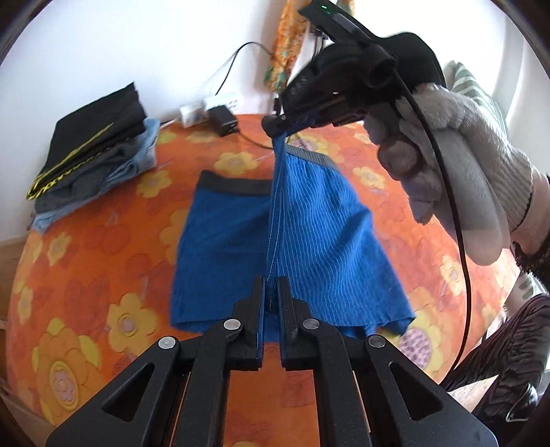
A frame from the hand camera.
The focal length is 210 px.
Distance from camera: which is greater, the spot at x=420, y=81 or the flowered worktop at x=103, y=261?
the flowered worktop at x=103, y=261
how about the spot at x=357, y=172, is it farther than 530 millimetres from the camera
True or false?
false
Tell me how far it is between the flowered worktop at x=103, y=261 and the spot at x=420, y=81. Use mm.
~364 millimetres
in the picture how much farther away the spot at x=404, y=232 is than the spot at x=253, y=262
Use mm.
~63 millimetres
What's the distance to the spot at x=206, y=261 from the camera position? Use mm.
~218 millimetres
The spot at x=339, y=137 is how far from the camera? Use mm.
~479 millimetres
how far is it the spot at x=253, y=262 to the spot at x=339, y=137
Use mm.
~415 millimetres
